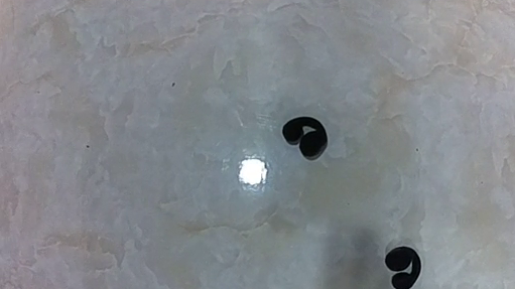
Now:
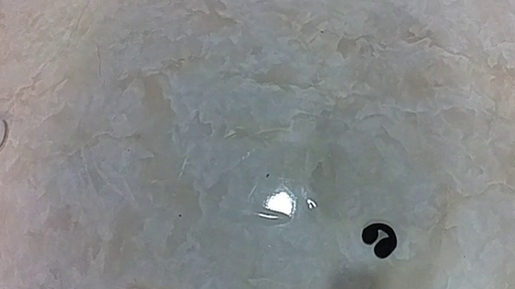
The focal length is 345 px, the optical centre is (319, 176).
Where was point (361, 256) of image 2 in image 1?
[286, 159]
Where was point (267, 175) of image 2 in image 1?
[173, 84]
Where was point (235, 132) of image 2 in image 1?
[139, 48]
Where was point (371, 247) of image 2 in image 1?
[296, 146]
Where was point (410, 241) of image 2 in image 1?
[345, 135]
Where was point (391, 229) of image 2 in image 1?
[319, 122]
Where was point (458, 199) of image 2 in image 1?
[399, 84]
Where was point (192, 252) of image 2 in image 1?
[102, 184]
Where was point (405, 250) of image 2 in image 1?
[340, 146]
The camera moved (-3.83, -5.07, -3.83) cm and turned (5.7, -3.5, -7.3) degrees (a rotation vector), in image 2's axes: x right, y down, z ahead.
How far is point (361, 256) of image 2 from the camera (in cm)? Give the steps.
In image 1: (286, 159)
Lens distortion: small
Without the rotation = (286, 159) rotated by (-5.7, 3.5, 7.3) degrees = (307, 191)
Parallax in y = 191 - 256 = -65 px
Pixels from centre = 191 - 176 = 15 px
Depth = (focal length · move down - pixels from centre · move ahead) / parallax = (345 · (-5.07) - 15 · (-3.83)) / (-65) = (-1749.15 - (-57.45)) / (-65) = -1691.7 / (-65) = 26.0 cm
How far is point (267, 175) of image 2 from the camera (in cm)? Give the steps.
In image 1: (173, 84)
Lens distortion: too large to triangulate
Estimated depth ≈ 26.1 cm
